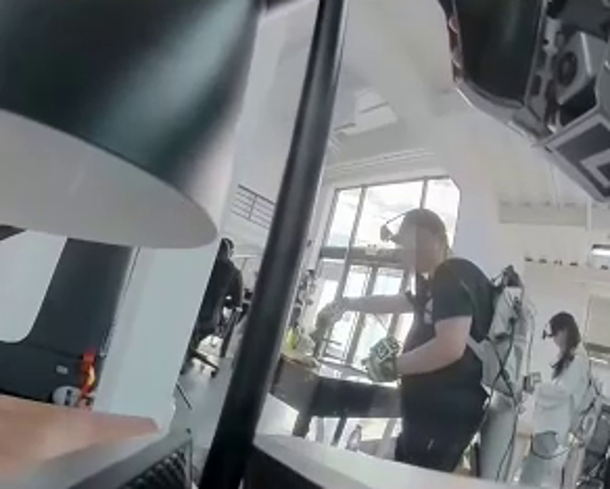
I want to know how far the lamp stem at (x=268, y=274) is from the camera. The lamp stem at (x=268, y=274) lies at roughly 9.0 centimeters from the camera.
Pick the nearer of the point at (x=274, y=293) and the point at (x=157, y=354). Between the point at (x=157, y=354) and the point at (x=274, y=293), the nearer to the camera turns out to be the point at (x=274, y=293).
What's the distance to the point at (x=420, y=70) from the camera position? The point at (x=420, y=70) is at a depth of 217.1 centimeters.
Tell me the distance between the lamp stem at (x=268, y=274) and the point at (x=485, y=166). The actual distance between the lamp stem at (x=268, y=274) and the point at (x=485, y=166) is close to 355.5 centimeters.
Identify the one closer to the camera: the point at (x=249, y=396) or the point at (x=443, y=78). For the point at (x=249, y=396) versus the point at (x=443, y=78), closer to the camera is the point at (x=249, y=396).
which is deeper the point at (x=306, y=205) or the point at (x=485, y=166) Of the point at (x=306, y=205) and the point at (x=485, y=166), the one with the larger depth is the point at (x=485, y=166).
